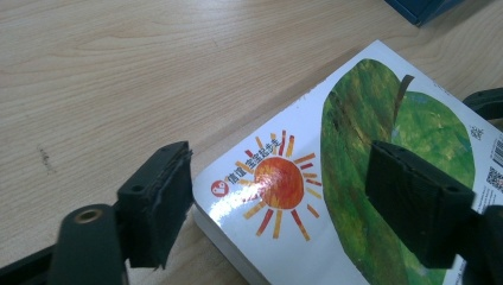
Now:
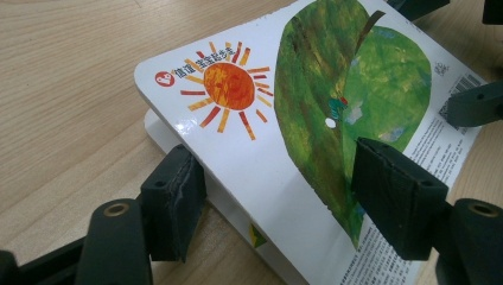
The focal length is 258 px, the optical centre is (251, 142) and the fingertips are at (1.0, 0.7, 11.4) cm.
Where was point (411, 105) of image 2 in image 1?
[458, 174]
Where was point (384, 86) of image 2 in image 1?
[428, 155]
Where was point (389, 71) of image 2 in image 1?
[430, 139]
